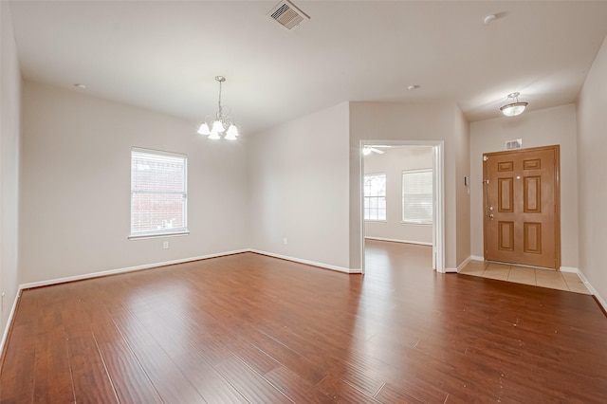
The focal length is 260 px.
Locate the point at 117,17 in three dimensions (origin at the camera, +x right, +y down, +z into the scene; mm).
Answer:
(-1662, -1645, 2352)

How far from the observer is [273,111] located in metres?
4.75

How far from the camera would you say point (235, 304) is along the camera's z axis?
301 centimetres

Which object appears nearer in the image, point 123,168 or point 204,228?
point 123,168

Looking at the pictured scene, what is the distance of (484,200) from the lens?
5.24 m

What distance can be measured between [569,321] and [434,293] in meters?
1.21

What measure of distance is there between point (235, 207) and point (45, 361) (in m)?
4.27

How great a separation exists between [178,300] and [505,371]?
3168mm

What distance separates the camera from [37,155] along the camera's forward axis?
3.63 meters

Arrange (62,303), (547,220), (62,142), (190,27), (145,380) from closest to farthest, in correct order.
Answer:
(145,380) < (190,27) < (62,303) < (62,142) < (547,220)

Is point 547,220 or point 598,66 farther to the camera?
point 547,220

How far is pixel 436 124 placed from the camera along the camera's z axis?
4.36 meters

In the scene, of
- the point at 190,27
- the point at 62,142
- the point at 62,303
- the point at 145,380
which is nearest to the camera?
the point at 145,380

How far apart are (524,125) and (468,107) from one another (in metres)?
1.28

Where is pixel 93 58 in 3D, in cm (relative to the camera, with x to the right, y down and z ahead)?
(-240, -164, 301)

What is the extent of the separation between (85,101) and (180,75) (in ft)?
6.10

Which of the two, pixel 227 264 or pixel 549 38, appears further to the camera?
pixel 227 264

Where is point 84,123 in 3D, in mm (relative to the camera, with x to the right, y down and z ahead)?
(-3343, -1196, 4031)

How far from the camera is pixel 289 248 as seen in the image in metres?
5.32

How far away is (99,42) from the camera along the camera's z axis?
8.87 feet

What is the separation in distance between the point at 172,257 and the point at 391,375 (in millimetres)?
4425

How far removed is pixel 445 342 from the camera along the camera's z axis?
2.16 m

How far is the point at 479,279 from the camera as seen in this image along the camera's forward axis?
13.1 feet
